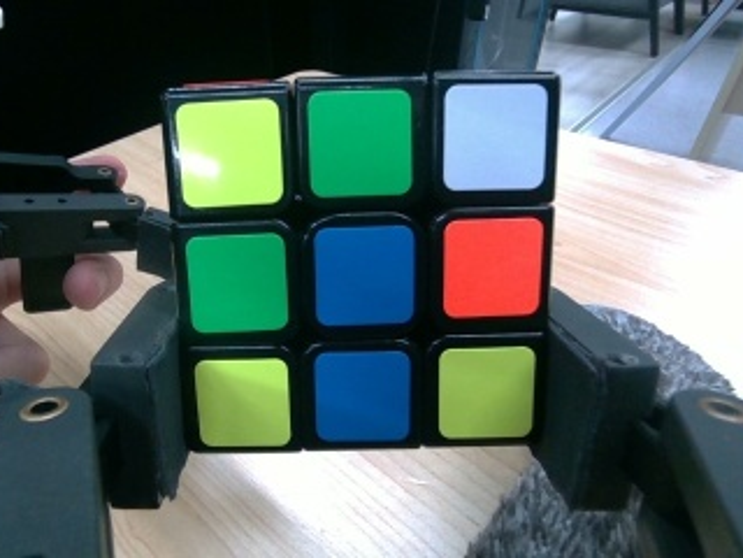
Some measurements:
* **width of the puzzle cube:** 5.7 cm
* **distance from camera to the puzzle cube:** 7.7 cm
